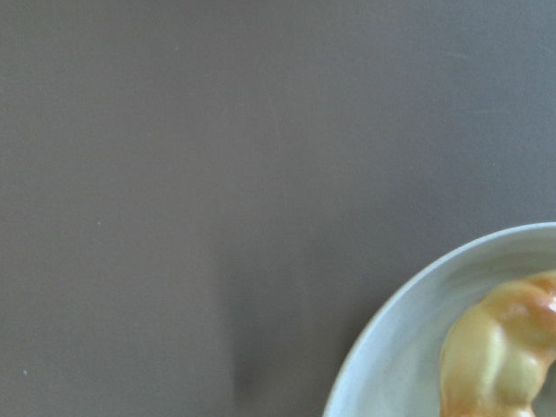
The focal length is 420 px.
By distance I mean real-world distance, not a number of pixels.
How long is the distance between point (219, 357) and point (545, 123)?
0.192 meters

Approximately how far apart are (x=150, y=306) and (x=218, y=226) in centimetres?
4.5

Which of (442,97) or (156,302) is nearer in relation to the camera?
(156,302)

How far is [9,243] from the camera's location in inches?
7.09

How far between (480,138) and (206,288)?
0.484 ft

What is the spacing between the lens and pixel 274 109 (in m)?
0.195

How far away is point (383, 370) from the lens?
6.98 inches

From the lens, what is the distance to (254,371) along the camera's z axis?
0.180 meters

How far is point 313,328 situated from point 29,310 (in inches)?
4.81

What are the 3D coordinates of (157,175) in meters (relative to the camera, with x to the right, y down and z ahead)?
(-0.054, -0.015, 0.188)

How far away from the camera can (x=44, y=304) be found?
7.00 inches

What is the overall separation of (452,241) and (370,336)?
59 millimetres

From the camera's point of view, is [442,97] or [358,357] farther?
[442,97]

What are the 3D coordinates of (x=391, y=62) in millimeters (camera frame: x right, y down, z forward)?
(55, -71, 202)

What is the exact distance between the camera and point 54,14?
19.4cm

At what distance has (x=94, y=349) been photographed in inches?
6.96

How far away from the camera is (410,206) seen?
7.63 inches

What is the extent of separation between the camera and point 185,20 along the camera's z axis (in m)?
0.198

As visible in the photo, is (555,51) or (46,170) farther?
(555,51)

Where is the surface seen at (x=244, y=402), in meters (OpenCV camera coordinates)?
(-0.015, 0.083, 0.178)

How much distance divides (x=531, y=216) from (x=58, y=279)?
21.8 cm
